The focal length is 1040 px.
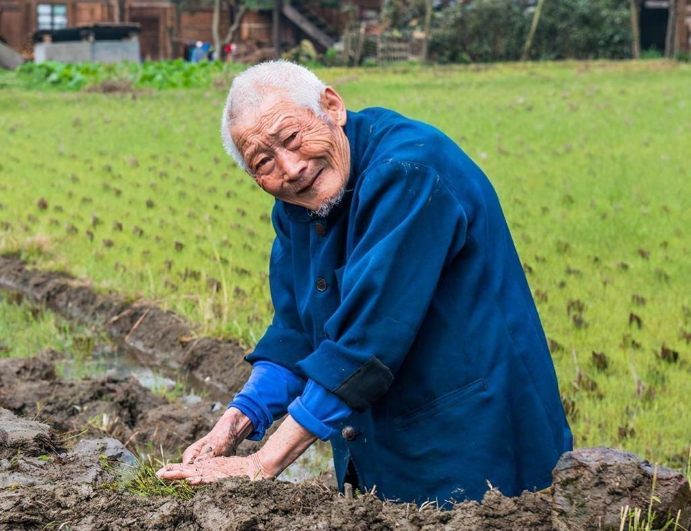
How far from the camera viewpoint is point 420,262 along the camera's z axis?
2.53 meters

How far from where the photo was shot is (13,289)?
768 cm

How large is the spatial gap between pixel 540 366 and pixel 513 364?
0.10 m

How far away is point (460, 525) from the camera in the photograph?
8.08 feet

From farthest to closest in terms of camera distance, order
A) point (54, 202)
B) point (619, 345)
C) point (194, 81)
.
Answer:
point (194, 81) → point (54, 202) → point (619, 345)

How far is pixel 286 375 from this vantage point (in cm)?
310

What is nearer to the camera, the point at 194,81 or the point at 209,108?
the point at 209,108

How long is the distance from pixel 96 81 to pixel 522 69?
403 inches

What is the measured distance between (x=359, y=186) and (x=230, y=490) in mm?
835

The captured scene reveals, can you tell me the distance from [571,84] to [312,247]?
18.2m

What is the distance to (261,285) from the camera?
684cm

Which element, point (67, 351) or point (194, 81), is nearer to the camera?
point (67, 351)

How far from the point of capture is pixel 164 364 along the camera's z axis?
6.18 meters

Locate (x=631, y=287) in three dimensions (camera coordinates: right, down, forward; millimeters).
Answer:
(1814, 141, 6574)

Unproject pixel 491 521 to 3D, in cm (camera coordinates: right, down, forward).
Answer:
(35, 61, 249)

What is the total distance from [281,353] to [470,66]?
24.9 meters

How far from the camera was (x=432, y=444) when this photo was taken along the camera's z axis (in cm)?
282

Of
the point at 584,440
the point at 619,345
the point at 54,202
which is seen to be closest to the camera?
the point at 584,440

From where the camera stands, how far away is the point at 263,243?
8.16 meters

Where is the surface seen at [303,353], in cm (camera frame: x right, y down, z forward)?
(-13, 26, 310)

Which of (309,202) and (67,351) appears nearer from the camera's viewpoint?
(309,202)

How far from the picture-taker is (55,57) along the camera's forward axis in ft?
93.8

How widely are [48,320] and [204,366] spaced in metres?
1.48
